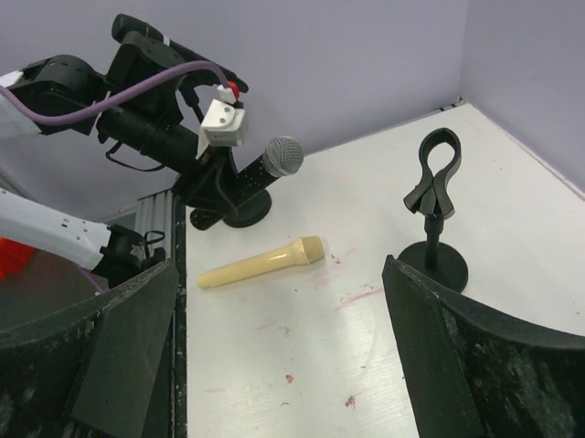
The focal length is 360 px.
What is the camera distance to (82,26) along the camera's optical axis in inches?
24.39

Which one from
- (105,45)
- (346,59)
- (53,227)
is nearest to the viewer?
(53,227)

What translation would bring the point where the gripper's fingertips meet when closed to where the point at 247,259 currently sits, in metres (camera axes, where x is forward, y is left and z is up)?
(0.492, 0.079, -0.049)

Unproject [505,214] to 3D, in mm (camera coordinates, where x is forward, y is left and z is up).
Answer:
(612, -361, 10)

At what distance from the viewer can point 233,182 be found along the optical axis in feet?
1.685

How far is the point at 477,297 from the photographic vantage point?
53.0 cm

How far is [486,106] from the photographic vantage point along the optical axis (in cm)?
79.5

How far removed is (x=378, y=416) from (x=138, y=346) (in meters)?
0.438

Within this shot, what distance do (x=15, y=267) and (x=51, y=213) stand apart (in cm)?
43.5

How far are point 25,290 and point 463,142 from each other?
994mm

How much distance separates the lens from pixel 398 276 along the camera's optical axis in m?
0.129

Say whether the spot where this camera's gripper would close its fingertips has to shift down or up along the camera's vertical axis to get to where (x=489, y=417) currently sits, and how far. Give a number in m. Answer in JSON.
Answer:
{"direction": "down", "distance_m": 0.020}

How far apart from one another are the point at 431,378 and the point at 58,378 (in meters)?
0.091

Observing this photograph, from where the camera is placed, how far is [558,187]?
0.622 meters

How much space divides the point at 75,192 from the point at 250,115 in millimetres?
455

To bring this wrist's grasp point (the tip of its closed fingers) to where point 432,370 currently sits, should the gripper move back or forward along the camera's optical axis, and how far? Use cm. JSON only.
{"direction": "back", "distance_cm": 5.1}

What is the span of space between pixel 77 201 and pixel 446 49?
3.059 feet

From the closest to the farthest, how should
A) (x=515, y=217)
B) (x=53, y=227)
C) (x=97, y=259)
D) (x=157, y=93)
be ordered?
(x=157, y=93) < (x=53, y=227) < (x=97, y=259) < (x=515, y=217)

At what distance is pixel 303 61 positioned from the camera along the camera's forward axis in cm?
74.6

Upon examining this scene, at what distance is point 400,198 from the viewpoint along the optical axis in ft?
2.276

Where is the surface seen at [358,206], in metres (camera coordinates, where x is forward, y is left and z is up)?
(0.706, -0.125, 0.028)

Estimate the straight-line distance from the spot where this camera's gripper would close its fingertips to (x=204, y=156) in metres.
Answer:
0.331

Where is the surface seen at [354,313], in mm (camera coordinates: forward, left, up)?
(561, -93, -145)

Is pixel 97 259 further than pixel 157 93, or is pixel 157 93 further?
pixel 97 259

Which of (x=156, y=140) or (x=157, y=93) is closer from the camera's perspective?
(x=157, y=93)

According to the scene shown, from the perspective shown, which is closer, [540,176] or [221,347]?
[221,347]

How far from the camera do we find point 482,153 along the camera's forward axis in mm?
720
